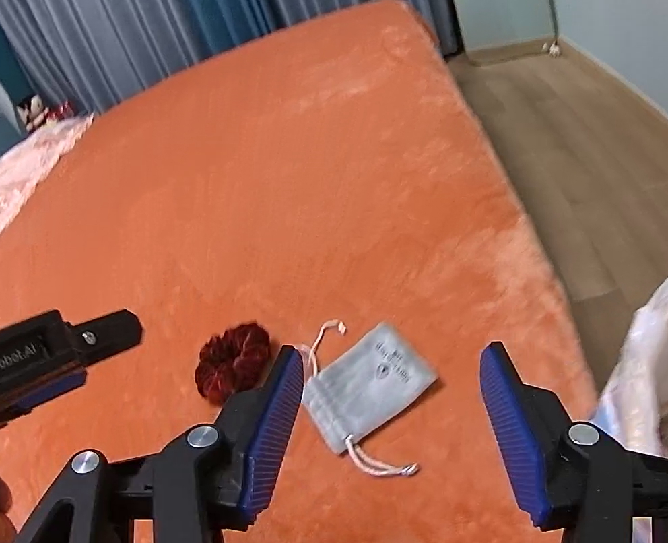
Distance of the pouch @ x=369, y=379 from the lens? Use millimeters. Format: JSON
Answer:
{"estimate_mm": 318}
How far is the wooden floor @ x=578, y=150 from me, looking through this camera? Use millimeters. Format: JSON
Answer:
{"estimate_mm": 1113}
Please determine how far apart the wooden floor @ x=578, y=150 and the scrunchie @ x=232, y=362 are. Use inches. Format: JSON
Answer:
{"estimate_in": 48.3}
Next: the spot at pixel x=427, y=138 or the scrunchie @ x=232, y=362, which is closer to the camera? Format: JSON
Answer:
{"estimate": "scrunchie @ x=232, y=362"}
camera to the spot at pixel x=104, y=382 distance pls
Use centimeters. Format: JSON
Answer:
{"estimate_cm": 43.5}
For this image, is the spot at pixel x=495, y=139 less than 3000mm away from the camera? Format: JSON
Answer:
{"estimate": true}
